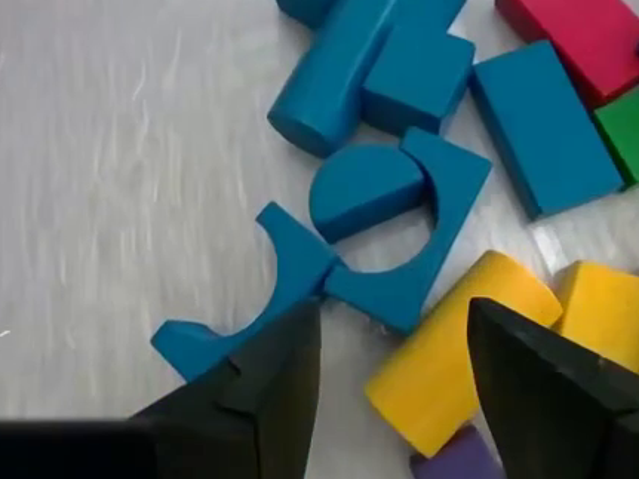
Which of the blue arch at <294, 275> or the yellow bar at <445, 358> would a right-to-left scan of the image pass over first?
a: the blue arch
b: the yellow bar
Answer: b
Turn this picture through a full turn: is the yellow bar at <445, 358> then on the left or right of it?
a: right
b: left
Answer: a
